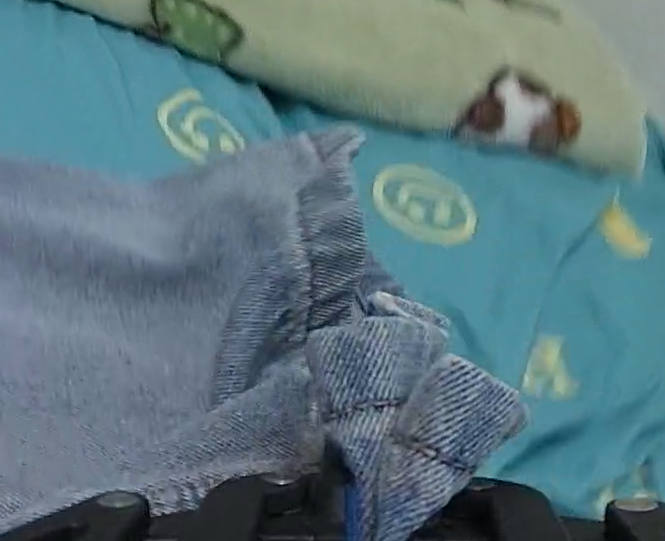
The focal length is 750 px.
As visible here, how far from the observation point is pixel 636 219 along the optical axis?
0.57 metres

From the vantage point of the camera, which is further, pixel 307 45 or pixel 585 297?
pixel 307 45

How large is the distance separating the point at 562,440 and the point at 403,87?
0.29 m

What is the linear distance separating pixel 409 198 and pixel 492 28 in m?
0.20

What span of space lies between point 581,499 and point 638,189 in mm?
361

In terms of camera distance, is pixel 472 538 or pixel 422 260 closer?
pixel 472 538

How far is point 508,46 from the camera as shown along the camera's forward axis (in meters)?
0.58

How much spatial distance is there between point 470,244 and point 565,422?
146 mm

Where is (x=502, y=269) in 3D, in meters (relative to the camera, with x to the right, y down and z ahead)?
(0.106, -0.001, 0.461)

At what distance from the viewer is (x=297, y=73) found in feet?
1.72

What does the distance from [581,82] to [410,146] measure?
179mm

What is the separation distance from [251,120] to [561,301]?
0.24 meters

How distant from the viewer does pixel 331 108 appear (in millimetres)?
542

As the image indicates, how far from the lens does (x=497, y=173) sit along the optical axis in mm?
537

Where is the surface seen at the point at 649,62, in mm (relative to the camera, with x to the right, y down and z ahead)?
(392, -261, 847)

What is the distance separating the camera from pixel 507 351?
15.95 inches

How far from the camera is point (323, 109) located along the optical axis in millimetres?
546

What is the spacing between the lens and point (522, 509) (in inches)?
3.84

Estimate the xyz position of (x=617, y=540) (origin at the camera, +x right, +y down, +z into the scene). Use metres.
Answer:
(0.037, 0.036, 0.090)

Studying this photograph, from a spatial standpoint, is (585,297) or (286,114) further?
(286,114)

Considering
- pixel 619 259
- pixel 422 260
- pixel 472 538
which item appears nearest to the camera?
pixel 472 538

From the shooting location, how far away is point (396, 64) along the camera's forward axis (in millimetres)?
541

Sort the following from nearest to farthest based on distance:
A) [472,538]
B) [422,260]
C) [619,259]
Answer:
[472,538], [422,260], [619,259]
